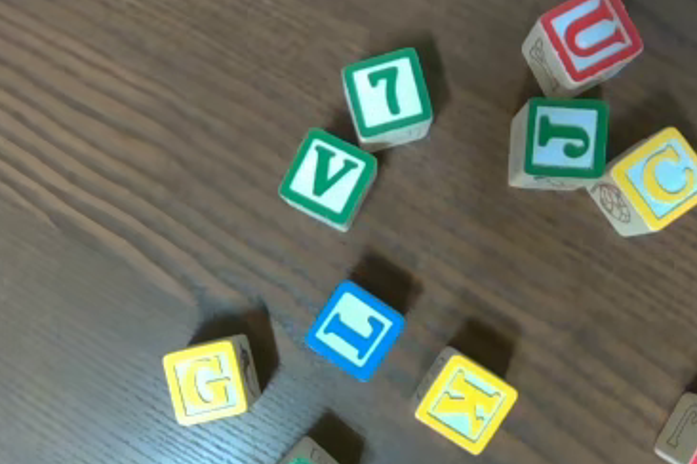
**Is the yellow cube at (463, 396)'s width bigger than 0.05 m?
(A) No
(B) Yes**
(A) No

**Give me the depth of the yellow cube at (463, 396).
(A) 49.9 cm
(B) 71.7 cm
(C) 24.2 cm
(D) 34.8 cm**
(C) 24.2 cm

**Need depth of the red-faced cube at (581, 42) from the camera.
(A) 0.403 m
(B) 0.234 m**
(B) 0.234 m

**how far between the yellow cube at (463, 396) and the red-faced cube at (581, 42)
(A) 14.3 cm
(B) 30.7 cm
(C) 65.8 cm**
(A) 14.3 cm

